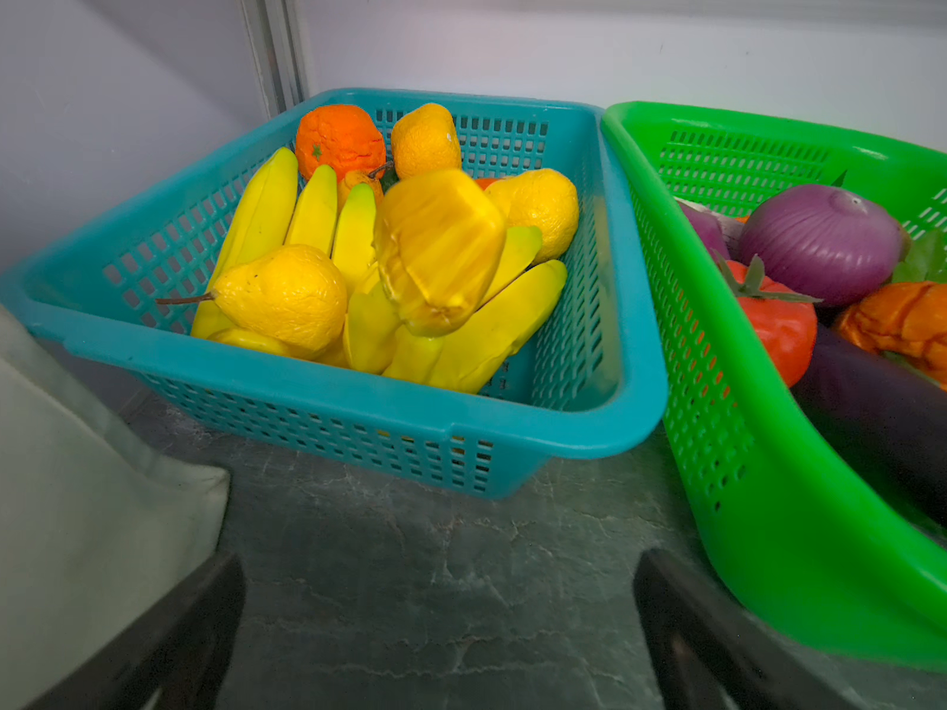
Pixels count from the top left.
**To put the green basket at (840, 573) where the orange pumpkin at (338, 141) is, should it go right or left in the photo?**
left

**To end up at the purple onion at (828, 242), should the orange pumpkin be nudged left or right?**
right

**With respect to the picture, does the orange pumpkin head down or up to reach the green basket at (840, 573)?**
down

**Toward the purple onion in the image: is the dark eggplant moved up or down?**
up

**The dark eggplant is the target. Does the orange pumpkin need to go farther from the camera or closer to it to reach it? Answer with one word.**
closer

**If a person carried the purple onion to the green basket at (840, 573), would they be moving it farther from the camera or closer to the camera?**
closer

